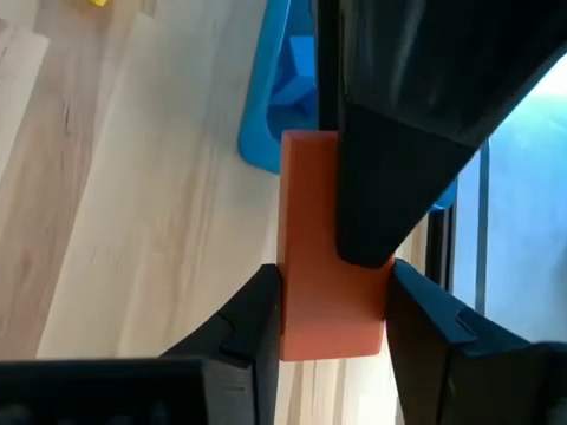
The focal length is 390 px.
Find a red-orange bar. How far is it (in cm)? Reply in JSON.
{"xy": [315, 241], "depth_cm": 9.2}
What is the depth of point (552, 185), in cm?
217.2
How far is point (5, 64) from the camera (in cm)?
23.3
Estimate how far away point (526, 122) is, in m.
2.121
